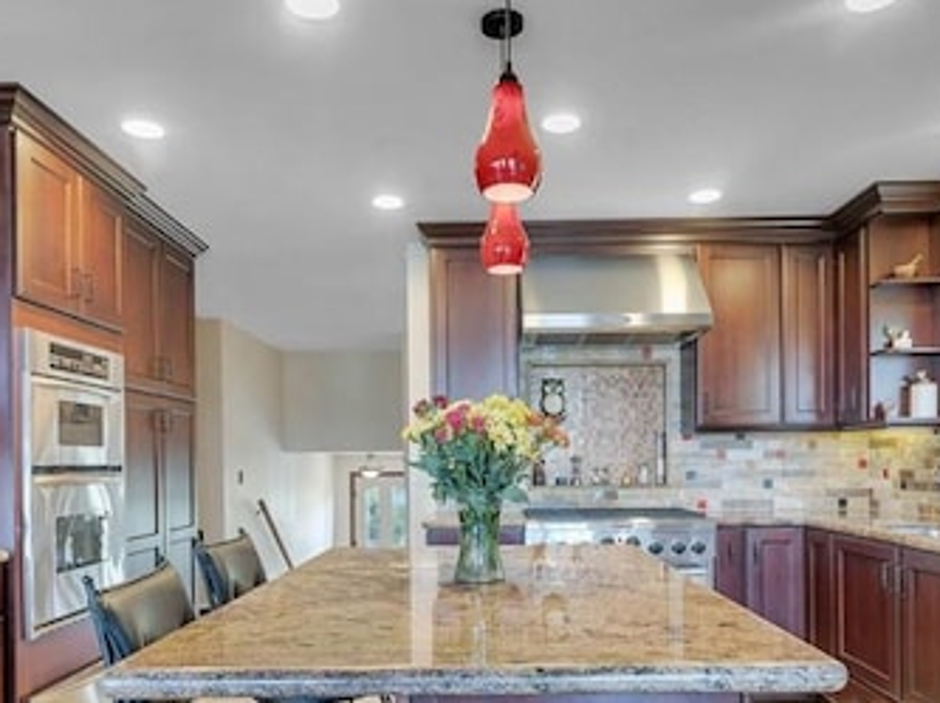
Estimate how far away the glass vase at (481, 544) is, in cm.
189.8
